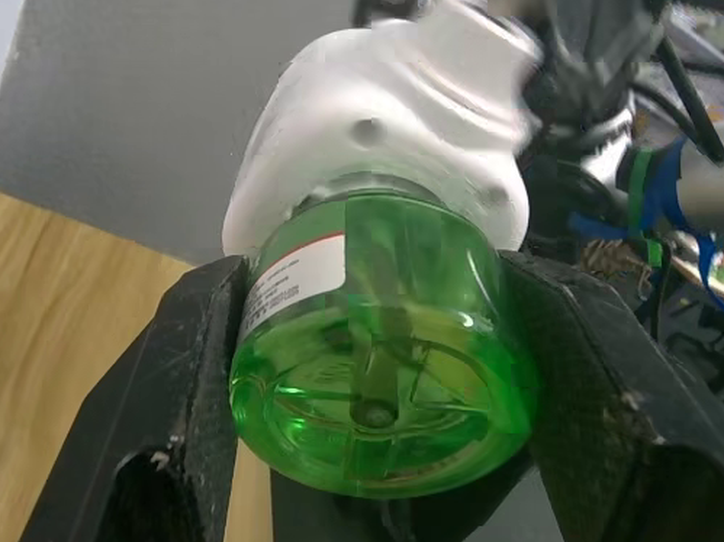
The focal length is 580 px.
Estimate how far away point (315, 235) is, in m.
0.085
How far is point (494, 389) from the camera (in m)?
0.076
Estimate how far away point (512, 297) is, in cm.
8.5
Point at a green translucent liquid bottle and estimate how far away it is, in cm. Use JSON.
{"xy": [385, 348], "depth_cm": 7.4}
